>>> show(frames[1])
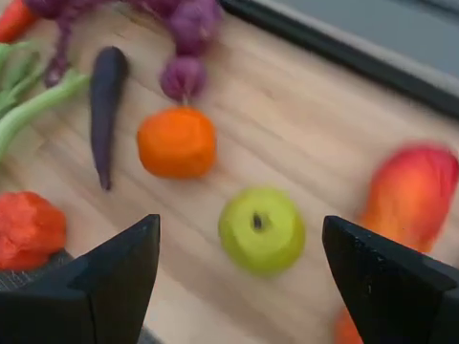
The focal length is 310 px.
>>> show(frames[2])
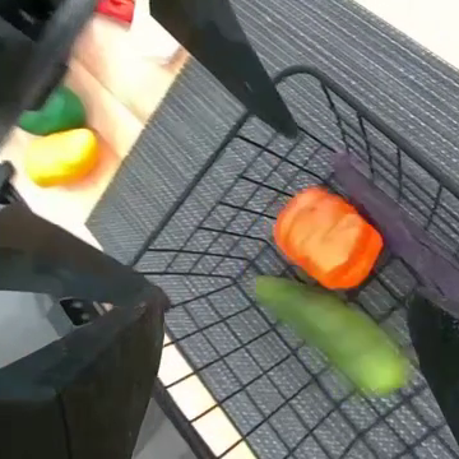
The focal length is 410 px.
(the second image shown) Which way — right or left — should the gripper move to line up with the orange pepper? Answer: right
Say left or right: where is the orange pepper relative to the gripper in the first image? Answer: left
